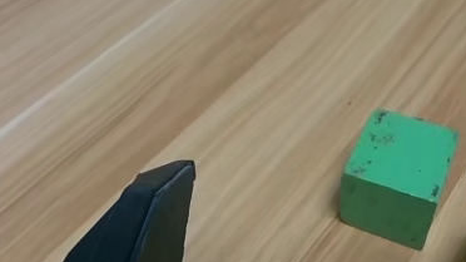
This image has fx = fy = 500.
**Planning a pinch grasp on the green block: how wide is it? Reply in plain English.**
To fit around the green block, the fingers should spread 0.04 m.

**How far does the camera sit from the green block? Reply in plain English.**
Along the camera's viewing axis, the green block is 0.20 m out.

